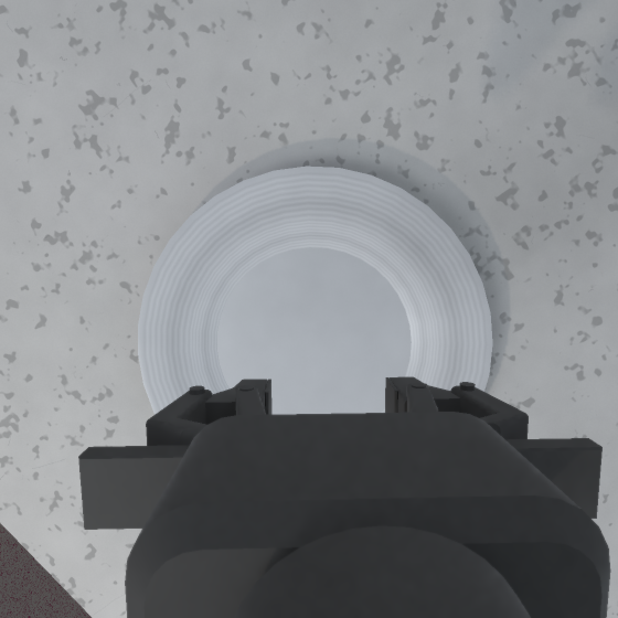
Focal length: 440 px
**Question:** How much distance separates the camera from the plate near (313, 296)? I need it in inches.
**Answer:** 10.6 inches

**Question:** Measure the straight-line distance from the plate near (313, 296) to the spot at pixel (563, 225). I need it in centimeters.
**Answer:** 15.6 centimeters

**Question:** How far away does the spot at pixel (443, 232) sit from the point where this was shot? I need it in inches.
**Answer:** 9.9 inches

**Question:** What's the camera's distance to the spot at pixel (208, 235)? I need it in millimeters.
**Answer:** 256 millimeters

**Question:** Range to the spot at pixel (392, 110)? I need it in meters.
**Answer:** 0.257 meters

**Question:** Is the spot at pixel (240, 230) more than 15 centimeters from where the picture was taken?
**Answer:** yes

